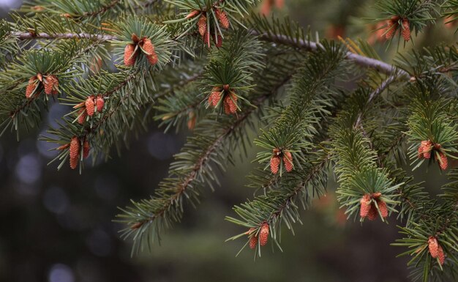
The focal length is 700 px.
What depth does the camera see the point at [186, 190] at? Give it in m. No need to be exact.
0.51 m.
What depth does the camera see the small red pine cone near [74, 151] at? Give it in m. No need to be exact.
0.43 m.
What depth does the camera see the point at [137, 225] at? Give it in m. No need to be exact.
0.49 m.
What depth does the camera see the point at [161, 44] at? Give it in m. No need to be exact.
0.42 m.
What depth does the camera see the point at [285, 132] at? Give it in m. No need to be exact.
0.44 m.
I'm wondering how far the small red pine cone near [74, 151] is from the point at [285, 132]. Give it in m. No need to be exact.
0.13 m.
